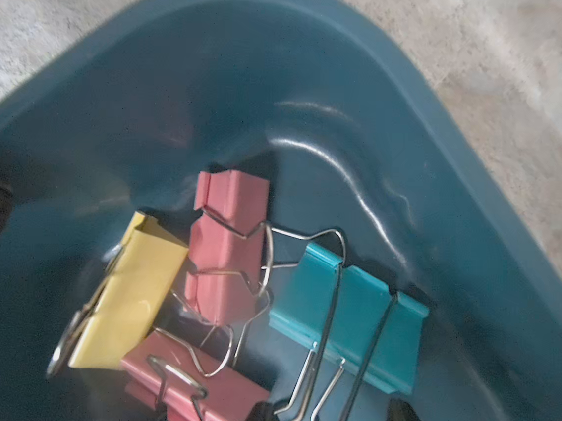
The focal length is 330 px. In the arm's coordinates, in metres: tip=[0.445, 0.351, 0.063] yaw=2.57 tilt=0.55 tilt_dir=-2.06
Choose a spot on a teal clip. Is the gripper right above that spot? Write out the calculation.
Teal clip: at (348, 317)
Going straight down, the gripper lands at: (336, 371)
Gap right in the image ≈ 0.004 m
Gap up in the image ≈ 0.022 m
Image right, in the arm's axes = (cos(yaw), sin(yaw)) = (cos(2.57), sin(2.57)) = (-0.841, 0.541)
Image up, in the arm's axes = (-sin(yaw), cos(yaw)) = (-0.541, -0.841)
Move = gap right · image right + gap up · image up = 0.004 · (-0.841, 0.541) + 0.022 · (-0.541, -0.841) = (-0.015, -0.016) m
Target = tip + move = (0.445, 0.351) + (-0.015, -0.016) = (0.430, 0.335) m
Length of the move = √((-0.015)² + (-0.016)²) = 0.022 m
Lined up (within 0.02 m)? 0.022 ≥ 0.02, so no
